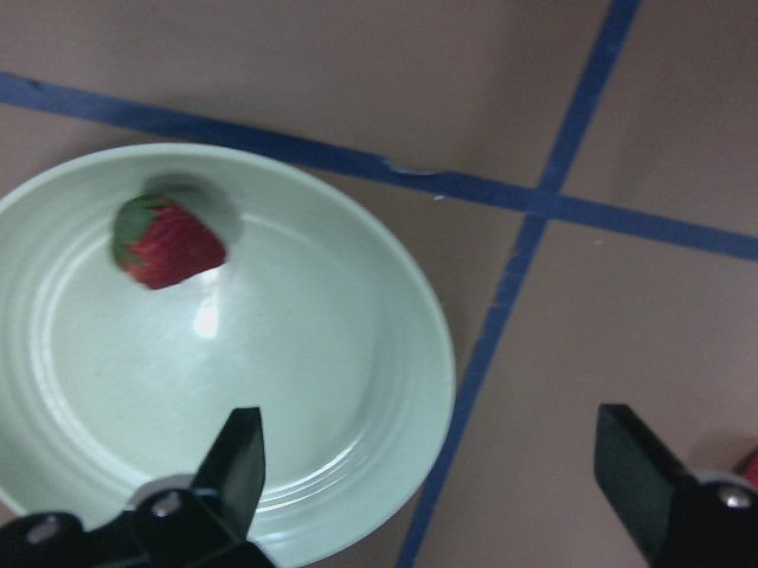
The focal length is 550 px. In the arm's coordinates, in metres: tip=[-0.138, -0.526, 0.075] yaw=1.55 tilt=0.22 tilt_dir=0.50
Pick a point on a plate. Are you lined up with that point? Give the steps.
Plate: at (316, 328)
Going straight down, the gripper lands at: (404, 320)
Error right in the image ~ -0.035 m
Error up in the image ~ -0.007 m
Image right, in the arm's axes = (cos(yaw), sin(yaw)) = (cos(1.55), sin(1.55)) = (0.021, 1.000)
Image up, in the arm's axes = (-sin(yaw), cos(yaw)) = (-1.000, 0.021)
Move = error right * image right + error up * image up = -0.035 * (0.021, 1.000) + (-0.007) * (-1.000, 0.021) = (0.006, -0.035) m
New position = tip + move = (-0.138, -0.526) + (0.006, -0.035) = (-0.132, -0.561) m
Length of the move = sqrt(0.006**2 + (-0.035)**2) = 0.036 m
Lined up (within 0.02 m)? 0.036 >= 0.02, so no
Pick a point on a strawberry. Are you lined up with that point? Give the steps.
Strawberry: at (161, 245)
Going straight down, the gripper lands at: (404, 320)
Error right in the image ~ -0.084 m
Error up in the image ~ 0.036 m
Image right, in the arm's axes = (cos(yaw), sin(yaw)) = (cos(1.55), sin(1.55)) = (0.021, 1.000)
Image up, in the arm's axes = (-sin(yaw), cos(yaw)) = (-1.000, 0.021)
Move = error right * image right + error up * image up = -0.084 * (0.021, 1.000) + 0.036 * (-1.000, 0.021) = (-0.038, -0.083) m
New position = tip + move = (-0.138, -0.526) + (-0.038, -0.083) = (-0.176, -0.609) m
Length of the move = sqrt((-0.038)**2 + (-0.083)**2) = 0.091 m
Lined up (within 0.02 m)? 0.091 >= 0.02, so no
